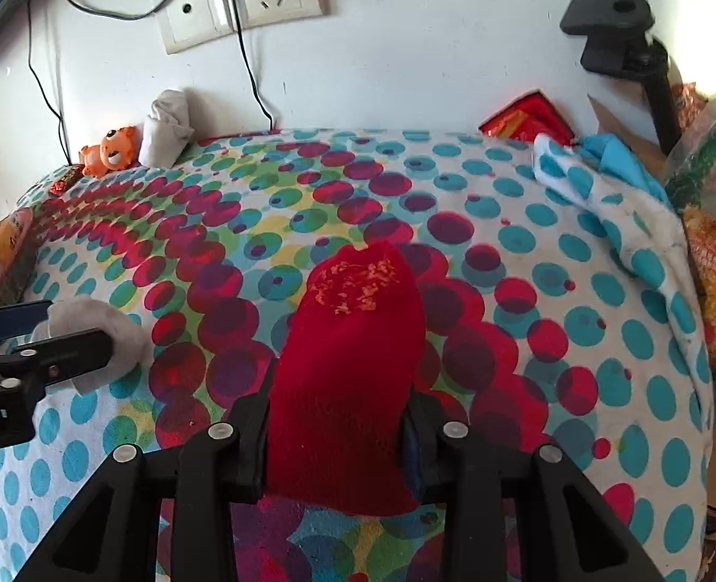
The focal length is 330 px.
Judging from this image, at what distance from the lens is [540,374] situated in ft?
0.407

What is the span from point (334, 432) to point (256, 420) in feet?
0.071

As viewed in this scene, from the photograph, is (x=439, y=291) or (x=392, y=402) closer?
(x=392, y=402)

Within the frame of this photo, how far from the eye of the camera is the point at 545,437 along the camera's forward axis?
0.106 meters

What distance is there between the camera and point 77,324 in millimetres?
107

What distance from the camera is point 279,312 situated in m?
0.159

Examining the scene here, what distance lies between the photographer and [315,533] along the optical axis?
0.094 meters

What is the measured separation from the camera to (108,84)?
0.827 feet

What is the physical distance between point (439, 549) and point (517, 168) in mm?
253

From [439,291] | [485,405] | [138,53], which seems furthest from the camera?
[138,53]

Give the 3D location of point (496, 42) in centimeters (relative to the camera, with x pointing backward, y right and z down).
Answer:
(-19.7, 12.0, -20.5)

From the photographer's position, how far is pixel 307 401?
3.09 inches

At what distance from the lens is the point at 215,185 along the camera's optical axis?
0.248 metres

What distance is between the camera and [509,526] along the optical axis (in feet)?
0.289

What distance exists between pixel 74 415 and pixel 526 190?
1.073 ft

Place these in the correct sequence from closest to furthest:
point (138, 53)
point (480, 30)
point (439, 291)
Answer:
point (439, 291)
point (480, 30)
point (138, 53)

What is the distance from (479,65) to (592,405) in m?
0.264

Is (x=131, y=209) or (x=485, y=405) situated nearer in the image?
(x=485, y=405)

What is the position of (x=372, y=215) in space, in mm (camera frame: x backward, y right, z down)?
(-200, 9, -47)

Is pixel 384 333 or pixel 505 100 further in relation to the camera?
pixel 505 100

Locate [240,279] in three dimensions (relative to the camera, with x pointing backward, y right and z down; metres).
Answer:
(-0.177, -0.066, -0.007)

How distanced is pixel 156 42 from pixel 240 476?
384mm

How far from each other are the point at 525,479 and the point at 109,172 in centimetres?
49.7
